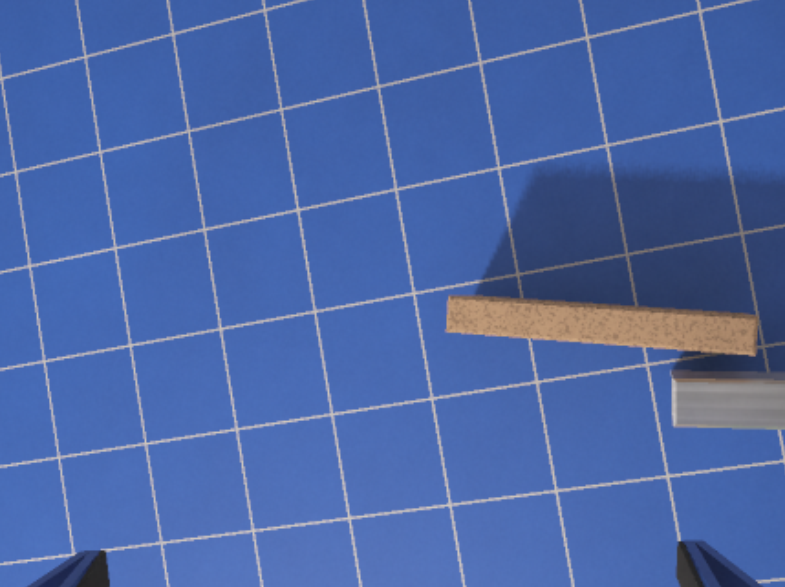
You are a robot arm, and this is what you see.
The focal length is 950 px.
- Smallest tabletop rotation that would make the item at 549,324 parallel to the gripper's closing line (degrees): 5 degrees
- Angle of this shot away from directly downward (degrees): 16 degrees
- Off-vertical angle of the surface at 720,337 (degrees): 90 degrees
